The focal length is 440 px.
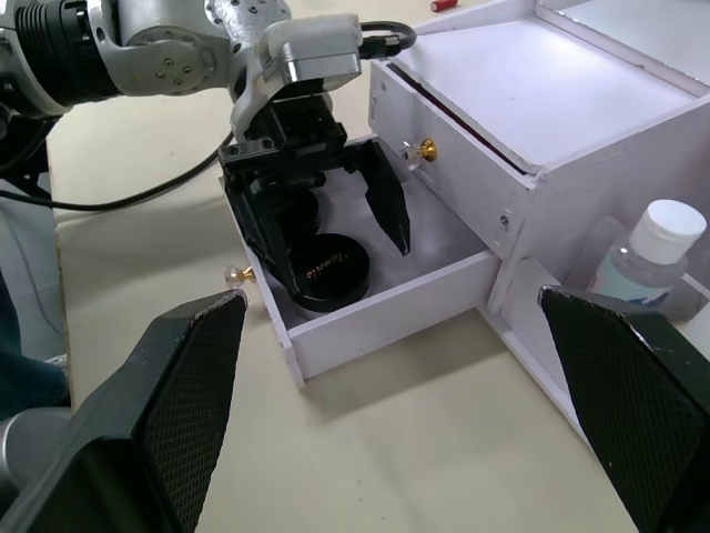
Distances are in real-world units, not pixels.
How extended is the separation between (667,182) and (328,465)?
252mm

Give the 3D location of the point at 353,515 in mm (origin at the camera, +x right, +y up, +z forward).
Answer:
(-2, -122, 208)

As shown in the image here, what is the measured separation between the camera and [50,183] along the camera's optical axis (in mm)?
377

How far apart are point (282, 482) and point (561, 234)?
0.20 m

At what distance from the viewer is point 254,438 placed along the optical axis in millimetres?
233

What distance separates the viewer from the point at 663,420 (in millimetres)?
65

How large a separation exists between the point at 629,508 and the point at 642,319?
0.03m

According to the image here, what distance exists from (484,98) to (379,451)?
0.650 feet

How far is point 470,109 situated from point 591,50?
0.12 m

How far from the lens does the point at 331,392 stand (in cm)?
25.0

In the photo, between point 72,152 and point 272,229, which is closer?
point 272,229

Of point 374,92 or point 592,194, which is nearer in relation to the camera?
point 592,194

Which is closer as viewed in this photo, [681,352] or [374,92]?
[681,352]

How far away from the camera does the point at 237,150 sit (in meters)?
0.23

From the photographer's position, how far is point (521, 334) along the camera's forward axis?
0.836ft

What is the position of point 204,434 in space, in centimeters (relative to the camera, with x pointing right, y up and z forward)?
(-2.6, -2.9, 7.3)

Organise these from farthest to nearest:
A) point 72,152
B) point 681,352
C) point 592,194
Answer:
point 72,152
point 592,194
point 681,352

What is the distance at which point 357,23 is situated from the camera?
19.3 cm

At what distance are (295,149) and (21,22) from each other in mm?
165

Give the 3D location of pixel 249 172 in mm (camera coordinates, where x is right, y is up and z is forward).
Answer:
(-59, 49, 237)

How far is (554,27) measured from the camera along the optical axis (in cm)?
30.1

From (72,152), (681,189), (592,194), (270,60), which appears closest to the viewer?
(270,60)

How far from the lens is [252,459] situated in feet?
0.74
